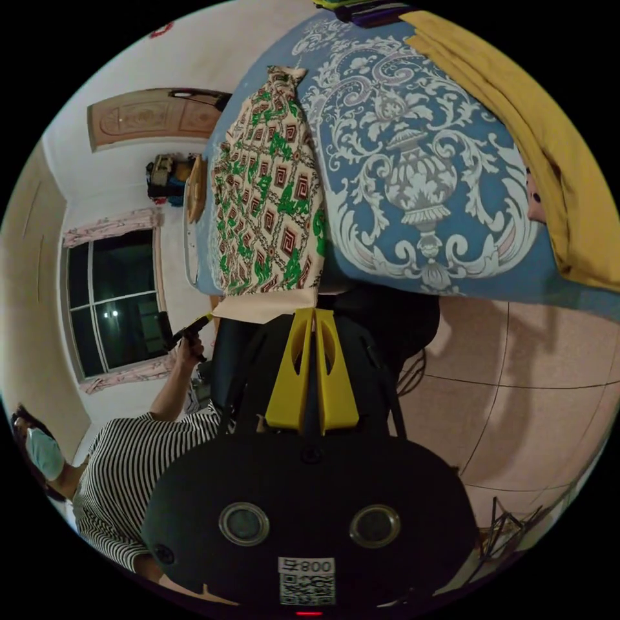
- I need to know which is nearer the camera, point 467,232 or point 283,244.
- Point 467,232
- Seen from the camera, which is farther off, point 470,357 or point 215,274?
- Point 215,274
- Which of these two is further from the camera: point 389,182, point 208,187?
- Point 208,187
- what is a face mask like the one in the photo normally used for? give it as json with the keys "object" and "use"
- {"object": "face mask", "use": "covering the nose and mouth to limit the spread of germs"}
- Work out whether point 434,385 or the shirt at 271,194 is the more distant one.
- Point 434,385
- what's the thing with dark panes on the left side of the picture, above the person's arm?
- a window
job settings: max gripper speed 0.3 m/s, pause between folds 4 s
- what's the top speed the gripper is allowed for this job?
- 0.3 m/s
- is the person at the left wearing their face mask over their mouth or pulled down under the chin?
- over their mouth
